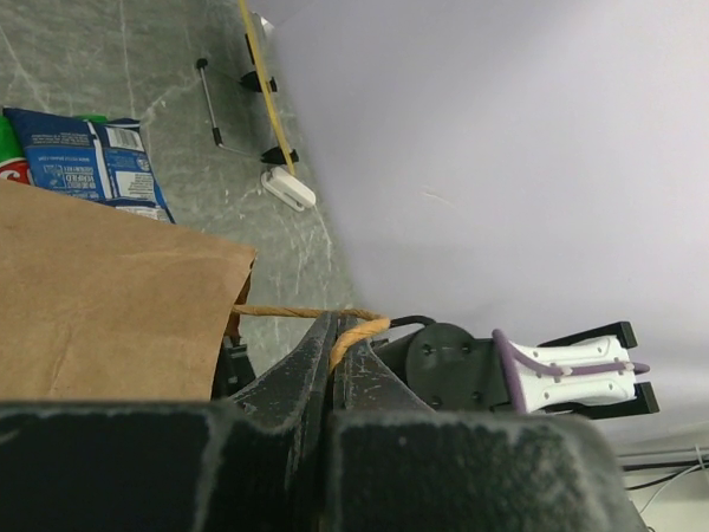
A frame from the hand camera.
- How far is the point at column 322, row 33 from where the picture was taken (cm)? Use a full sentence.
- The camera is separated from the point at column 322, row 33 by 94.3cm.
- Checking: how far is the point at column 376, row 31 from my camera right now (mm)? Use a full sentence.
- The point at column 376, row 31 lies at roughly 889mm from the camera.
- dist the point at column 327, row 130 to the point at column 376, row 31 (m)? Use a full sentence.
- The point at column 376, row 31 lies at a distance from the point at column 327, row 130 of about 0.212m.
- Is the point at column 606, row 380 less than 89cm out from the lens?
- yes
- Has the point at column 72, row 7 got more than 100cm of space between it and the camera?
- no
